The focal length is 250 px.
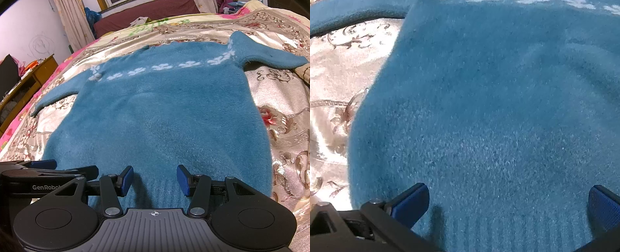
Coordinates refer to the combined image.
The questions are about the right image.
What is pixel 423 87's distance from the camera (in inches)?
8.49

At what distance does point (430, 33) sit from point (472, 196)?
190 millimetres

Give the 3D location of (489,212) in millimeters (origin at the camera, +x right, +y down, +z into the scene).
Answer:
(15, 57, 153)

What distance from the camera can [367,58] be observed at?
27.0 cm

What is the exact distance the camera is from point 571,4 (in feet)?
0.971

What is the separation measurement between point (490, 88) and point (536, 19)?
0.433 ft

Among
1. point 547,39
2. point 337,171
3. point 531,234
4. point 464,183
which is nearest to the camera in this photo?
point 531,234

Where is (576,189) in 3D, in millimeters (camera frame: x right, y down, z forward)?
(75, 44, 150)

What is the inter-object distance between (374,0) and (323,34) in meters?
0.092

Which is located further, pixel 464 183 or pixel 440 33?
pixel 440 33

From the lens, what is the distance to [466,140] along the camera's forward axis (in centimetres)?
18.1

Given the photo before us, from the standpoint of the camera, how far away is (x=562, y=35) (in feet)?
0.819

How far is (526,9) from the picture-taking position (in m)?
0.286

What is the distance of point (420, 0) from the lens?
29.8 cm

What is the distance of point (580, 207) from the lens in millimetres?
143

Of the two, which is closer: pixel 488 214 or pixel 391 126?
pixel 488 214

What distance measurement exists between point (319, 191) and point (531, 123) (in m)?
0.188

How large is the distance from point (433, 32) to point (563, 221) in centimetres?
23.2

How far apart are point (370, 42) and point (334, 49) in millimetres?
55

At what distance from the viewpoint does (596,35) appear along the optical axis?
248mm

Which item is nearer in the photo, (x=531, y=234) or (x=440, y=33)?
(x=531, y=234)

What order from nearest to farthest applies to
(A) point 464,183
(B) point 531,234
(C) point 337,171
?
(B) point 531,234 → (A) point 464,183 → (C) point 337,171

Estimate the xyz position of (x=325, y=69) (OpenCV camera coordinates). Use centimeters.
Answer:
(-17.6, -6.8, 26.1)
